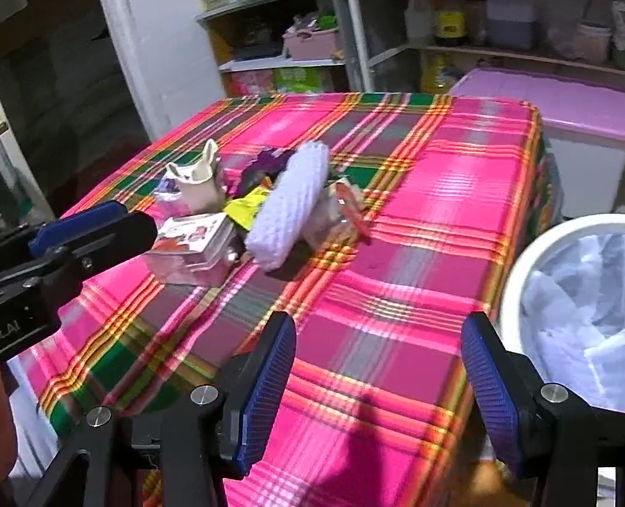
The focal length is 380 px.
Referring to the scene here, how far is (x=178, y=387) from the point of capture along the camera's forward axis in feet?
0.749

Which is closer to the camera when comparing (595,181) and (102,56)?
(595,181)

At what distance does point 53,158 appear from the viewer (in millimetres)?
2508

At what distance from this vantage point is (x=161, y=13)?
3.872 feet

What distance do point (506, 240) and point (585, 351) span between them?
0.188 m

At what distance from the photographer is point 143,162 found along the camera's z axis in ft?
1.852

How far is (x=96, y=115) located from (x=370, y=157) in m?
3.226

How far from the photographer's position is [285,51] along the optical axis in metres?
1.205

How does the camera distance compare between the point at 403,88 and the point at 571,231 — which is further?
the point at 403,88

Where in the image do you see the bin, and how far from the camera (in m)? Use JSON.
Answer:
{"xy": [513, 281], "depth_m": 0.243}

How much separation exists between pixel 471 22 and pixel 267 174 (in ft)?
3.650

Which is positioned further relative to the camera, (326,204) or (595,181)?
(595,181)

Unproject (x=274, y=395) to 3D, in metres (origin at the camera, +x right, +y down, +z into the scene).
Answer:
(-0.011, 0.039, 0.098)

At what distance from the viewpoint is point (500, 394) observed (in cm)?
7.6

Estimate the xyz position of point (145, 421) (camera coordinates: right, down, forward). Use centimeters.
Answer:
(-4.1, 4.0, 7.8)

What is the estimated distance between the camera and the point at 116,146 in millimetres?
2457

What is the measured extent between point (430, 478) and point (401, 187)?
0.245 m

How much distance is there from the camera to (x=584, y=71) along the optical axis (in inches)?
33.13
